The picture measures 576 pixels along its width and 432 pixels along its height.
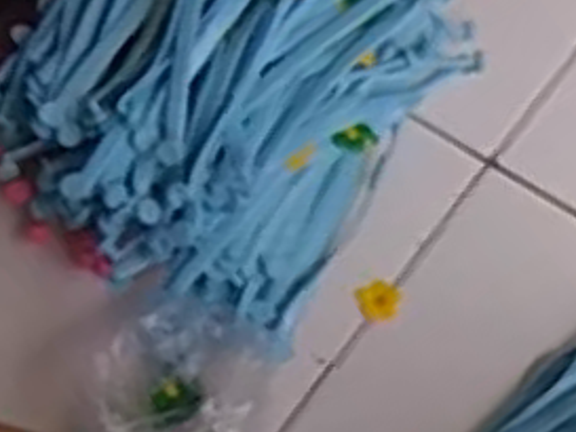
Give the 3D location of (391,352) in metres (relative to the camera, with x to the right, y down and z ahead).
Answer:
(0.058, 0.076, 0.738)

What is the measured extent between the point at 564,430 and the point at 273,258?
17.9 cm

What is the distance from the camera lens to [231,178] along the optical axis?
2.167 ft

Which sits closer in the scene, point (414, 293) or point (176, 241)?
point (176, 241)

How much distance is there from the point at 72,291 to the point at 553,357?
269 millimetres

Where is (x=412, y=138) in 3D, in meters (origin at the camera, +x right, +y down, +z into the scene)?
(0.073, -0.046, 0.774)

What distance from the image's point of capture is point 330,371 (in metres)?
0.73

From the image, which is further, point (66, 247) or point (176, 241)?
point (66, 247)

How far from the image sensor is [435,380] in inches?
28.89

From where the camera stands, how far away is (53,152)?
2.311ft

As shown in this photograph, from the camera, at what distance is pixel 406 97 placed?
0.74 meters

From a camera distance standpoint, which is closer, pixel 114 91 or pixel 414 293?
pixel 114 91

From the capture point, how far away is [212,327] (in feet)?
2.31

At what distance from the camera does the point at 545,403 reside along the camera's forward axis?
0.69m

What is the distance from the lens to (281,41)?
680 millimetres

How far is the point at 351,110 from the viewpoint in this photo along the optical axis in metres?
0.72

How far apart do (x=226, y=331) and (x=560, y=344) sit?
0.608ft

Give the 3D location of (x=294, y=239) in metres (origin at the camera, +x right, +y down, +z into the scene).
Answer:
(0.004, 0.013, 0.725)

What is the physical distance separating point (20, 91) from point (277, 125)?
13.8 centimetres

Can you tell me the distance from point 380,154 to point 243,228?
4.03 inches

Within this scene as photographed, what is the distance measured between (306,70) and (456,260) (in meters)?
0.15
